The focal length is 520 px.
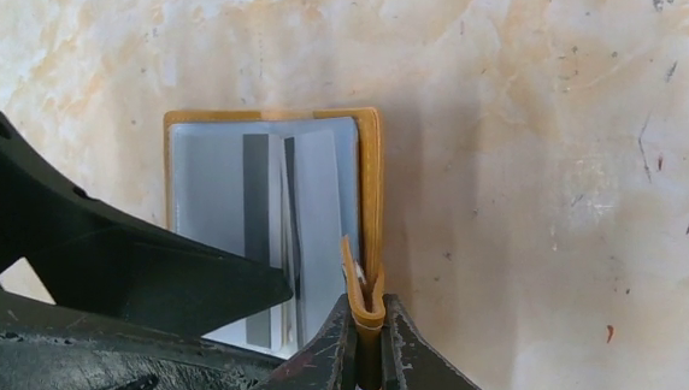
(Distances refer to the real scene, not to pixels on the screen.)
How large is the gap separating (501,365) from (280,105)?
5.02 inches

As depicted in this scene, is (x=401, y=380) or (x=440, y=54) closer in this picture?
(x=401, y=380)

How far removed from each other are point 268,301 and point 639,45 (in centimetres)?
14.6

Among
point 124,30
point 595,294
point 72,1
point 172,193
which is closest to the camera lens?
point 595,294

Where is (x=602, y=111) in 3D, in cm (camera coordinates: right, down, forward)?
(7.1, -2.3, 14.0)

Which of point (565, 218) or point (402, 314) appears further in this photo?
point (565, 218)

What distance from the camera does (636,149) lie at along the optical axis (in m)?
0.135

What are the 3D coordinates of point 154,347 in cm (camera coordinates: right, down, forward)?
(-4.5, 3.6, 12.5)

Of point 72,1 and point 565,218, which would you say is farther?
point 72,1

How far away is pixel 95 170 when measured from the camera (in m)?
0.293

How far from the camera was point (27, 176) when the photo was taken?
7.09 inches

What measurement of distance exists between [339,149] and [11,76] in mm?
273

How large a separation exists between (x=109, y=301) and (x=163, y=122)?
0.316 ft

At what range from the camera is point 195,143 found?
0.231 meters

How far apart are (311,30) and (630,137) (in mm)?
119

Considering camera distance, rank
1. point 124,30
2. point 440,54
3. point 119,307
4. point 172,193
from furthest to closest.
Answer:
point 124,30
point 172,193
point 119,307
point 440,54

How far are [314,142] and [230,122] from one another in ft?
0.187

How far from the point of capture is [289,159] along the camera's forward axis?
0.194 m

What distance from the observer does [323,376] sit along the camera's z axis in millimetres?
86

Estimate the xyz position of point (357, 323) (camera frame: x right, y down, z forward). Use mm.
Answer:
(3, 29, 118)

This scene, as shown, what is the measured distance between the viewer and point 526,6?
151 mm

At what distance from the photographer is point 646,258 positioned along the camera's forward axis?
0.134 m

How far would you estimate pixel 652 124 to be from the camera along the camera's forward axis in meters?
0.132
